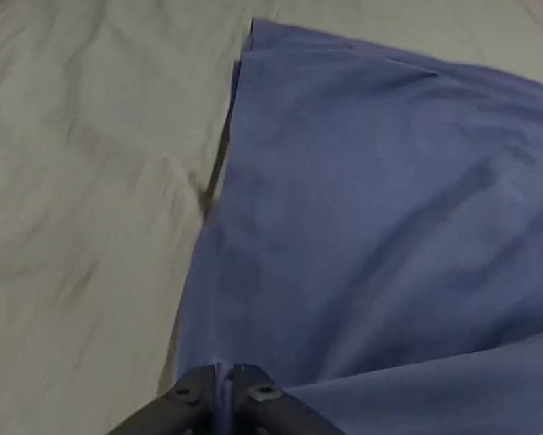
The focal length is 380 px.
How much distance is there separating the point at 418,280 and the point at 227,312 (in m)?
0.112

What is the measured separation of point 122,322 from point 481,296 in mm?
210

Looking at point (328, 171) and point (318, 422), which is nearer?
point (318, 422)

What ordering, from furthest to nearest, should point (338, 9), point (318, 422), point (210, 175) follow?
point (338, 9)
point (210, 175)
point (318, 422)

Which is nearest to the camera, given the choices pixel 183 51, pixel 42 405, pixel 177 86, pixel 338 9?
pixel 42 405

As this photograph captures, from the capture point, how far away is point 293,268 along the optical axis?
215mm

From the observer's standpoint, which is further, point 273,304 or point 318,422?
point 273,304

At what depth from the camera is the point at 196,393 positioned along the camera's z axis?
0.291 feet

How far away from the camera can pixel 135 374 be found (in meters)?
0.178

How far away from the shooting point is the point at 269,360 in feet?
0.603

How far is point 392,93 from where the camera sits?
31.4 cm

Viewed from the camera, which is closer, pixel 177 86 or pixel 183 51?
pixel 177 86

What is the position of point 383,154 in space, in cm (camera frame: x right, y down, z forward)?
(8.2, -4.6, 27.3)

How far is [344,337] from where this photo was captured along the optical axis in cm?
19.3

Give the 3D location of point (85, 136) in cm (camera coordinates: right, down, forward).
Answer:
(-14.2, -6.3, 26.9)

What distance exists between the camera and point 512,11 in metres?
0.591

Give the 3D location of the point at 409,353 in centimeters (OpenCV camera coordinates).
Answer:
(7.4, 7.1, 18.9)

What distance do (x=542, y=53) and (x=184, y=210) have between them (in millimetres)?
616

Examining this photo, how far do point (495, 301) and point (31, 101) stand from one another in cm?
39.2

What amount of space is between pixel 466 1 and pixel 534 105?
1.120 feet

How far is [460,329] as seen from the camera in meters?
0.199

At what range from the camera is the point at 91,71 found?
0.317m

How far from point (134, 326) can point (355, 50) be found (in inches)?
12.26
